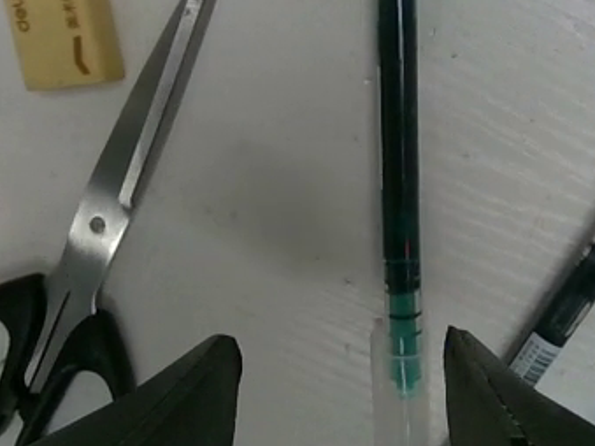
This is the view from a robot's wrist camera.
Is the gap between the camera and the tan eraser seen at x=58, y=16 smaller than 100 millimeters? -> Nope
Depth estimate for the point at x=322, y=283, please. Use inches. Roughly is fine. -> 7 inches
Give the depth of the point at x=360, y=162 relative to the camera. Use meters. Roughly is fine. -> 0.18 meters
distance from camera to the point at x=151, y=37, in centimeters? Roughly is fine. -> 18 centimeters
